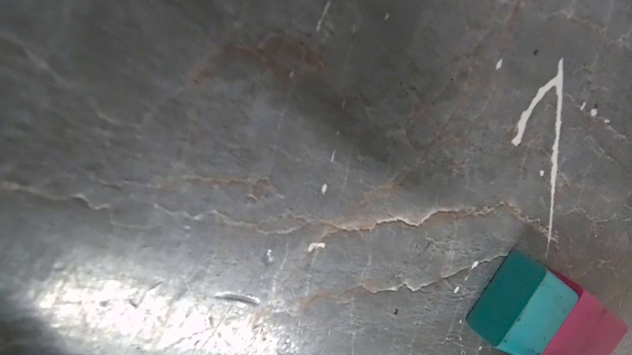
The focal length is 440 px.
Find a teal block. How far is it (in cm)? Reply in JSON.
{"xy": [524, 306], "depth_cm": 14.1}
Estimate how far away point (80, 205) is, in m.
0.08
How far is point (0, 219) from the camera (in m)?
0.07
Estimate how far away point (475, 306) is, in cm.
15.3
